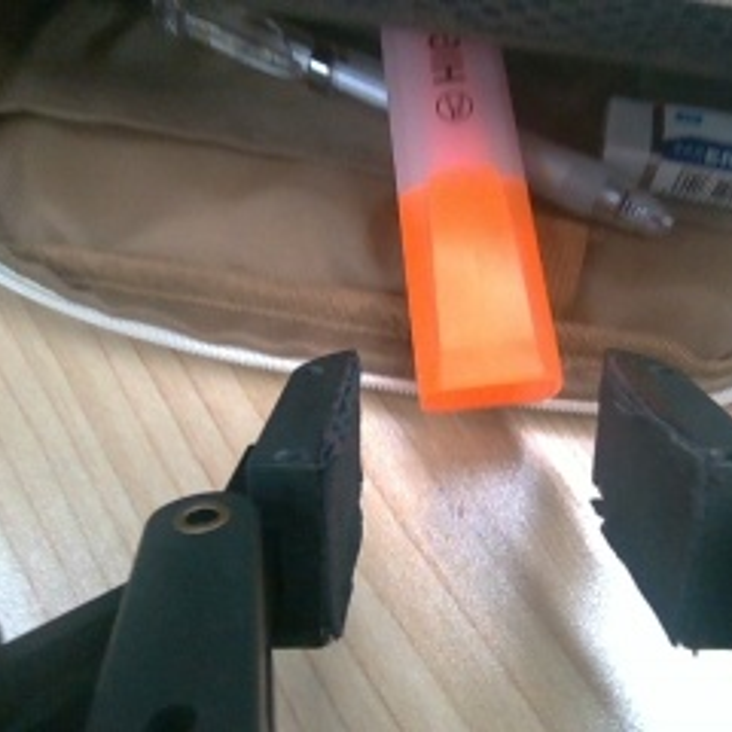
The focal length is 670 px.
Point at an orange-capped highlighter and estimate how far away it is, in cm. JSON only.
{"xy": [474, 279], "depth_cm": 11.2}
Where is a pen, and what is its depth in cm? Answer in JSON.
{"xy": [574, 181], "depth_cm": 13.7}
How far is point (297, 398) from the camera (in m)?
0.08
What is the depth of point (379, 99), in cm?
15.3
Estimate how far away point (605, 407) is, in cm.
9.4
